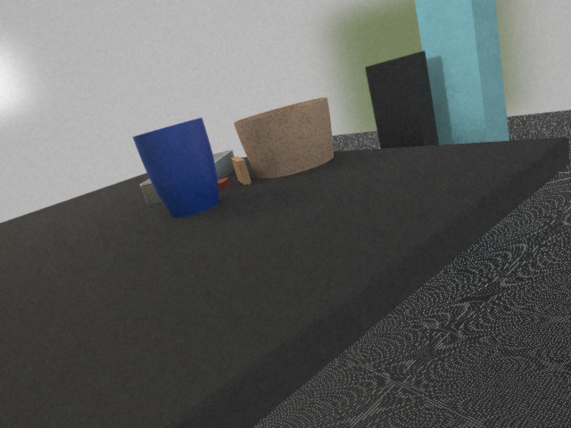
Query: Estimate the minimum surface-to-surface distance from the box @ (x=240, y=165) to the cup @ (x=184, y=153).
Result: 48 mm
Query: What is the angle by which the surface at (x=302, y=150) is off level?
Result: 82 degrees
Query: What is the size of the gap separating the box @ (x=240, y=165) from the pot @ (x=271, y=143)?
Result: 10 mm
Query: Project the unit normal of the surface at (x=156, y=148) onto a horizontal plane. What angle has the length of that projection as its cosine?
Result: 1 degree
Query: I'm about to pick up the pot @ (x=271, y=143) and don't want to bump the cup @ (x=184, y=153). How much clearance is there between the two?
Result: 66 mm
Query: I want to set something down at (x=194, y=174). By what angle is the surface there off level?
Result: 84 degrees
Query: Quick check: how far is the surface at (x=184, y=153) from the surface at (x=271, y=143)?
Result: 136 mm
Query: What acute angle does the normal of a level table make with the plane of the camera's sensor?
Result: 17 degrees
